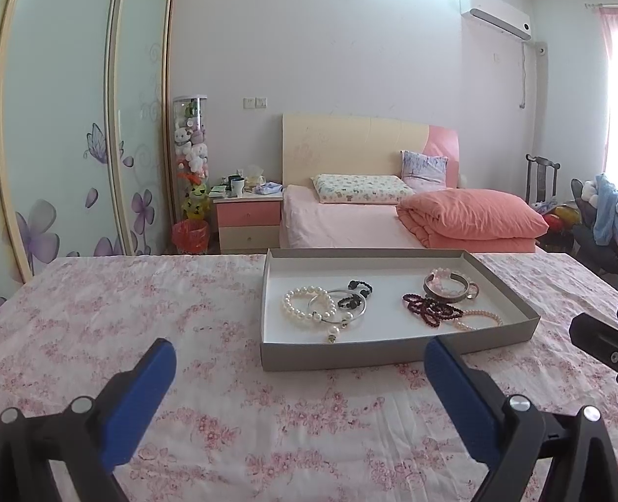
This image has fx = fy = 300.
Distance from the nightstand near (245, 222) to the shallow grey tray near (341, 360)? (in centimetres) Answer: Estimated: 184 centimetres.
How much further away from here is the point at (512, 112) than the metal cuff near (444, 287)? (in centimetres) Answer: Looks like 186 centimetres.
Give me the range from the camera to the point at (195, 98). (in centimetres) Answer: Depth: 180 centimetres.
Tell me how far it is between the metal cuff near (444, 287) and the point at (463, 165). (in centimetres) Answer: About 251 centimetres, straight-line.
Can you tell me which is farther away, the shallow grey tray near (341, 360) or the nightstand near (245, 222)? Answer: My answer is the nightstand.
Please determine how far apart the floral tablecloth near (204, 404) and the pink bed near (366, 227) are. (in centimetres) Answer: Best guess: 138 centimetres.
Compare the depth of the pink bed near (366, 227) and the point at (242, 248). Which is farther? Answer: The point at (242, 248) is the more distant one.
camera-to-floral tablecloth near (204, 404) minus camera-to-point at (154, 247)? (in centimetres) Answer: Roughly -163 centimetres.
